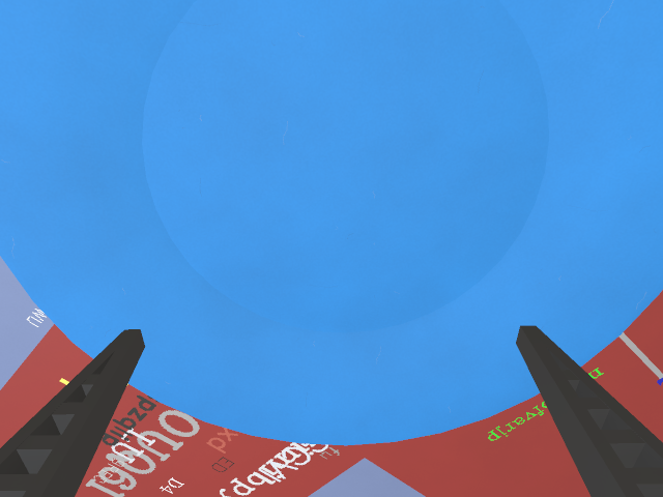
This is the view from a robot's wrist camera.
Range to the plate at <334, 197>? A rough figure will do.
6 in
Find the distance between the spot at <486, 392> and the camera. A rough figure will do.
7 in
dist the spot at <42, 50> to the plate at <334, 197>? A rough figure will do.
4 in
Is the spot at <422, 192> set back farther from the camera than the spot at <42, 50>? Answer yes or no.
yes
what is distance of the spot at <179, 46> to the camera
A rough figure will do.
5 in
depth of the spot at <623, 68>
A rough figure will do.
5 in
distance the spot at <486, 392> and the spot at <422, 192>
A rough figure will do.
4 in
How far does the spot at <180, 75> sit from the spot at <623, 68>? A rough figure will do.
5 in
